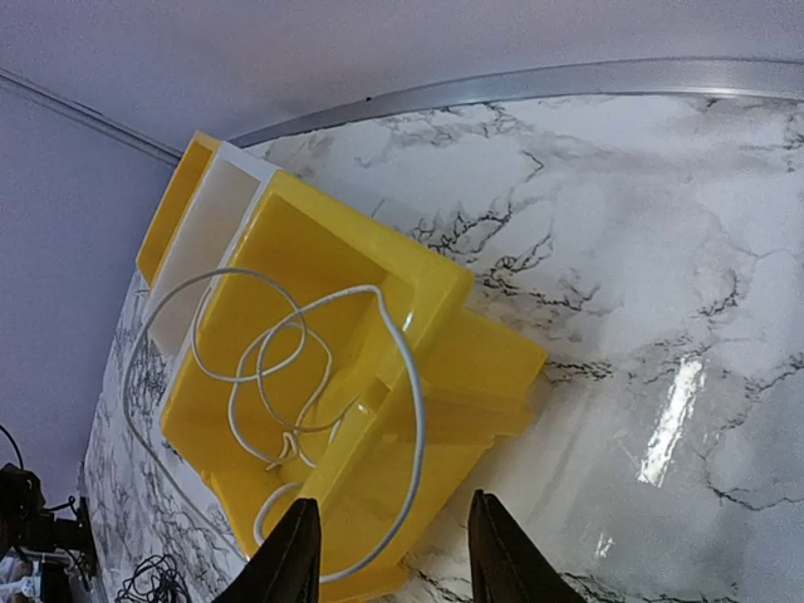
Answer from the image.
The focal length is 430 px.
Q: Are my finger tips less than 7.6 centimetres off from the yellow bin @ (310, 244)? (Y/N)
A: N
